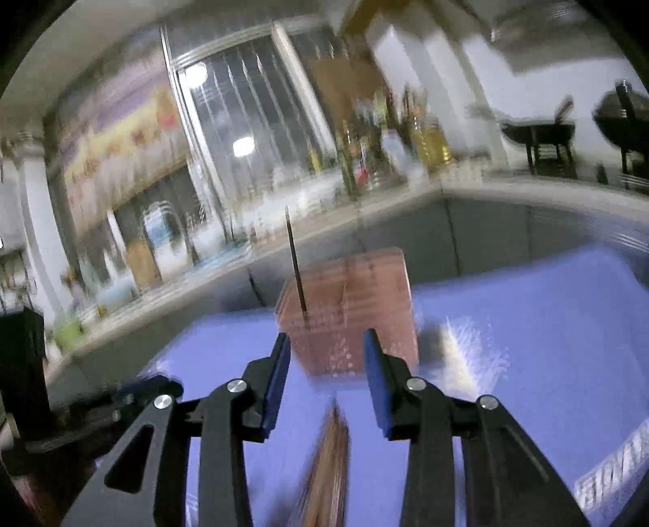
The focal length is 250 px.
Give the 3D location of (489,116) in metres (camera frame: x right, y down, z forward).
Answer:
(0.774, -0.766, 0.809)

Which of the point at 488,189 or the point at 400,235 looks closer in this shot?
the point at 488,189

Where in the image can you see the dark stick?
(296, 268)

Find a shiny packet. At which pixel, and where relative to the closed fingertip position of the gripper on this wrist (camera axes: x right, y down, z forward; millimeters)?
(467,357), offset (173, 62, 136)

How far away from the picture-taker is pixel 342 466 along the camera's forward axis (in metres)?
0.197

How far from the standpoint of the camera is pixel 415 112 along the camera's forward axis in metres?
0.907

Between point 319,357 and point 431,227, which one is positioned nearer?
point 319,357

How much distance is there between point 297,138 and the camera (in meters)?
1.357

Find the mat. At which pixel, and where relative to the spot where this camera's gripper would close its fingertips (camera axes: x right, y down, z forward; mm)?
(527,324), offset (276, 28, 128)

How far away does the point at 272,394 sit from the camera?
0.080 m

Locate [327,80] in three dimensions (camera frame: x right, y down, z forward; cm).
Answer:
(0.9, -115.7, 113.3)

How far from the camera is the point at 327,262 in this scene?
2.660 ft

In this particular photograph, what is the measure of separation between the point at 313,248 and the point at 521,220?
0.634 metres

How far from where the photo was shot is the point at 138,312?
734 millimetres

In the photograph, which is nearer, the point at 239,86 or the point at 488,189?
the point at 488,189

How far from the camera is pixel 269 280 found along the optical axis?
79.5 centimetres

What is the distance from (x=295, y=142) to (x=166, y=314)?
1196mm

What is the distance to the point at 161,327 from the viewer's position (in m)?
0.765

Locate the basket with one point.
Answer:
[349,312]

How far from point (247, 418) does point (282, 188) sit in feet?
4.172

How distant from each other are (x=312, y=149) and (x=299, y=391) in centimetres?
129.8
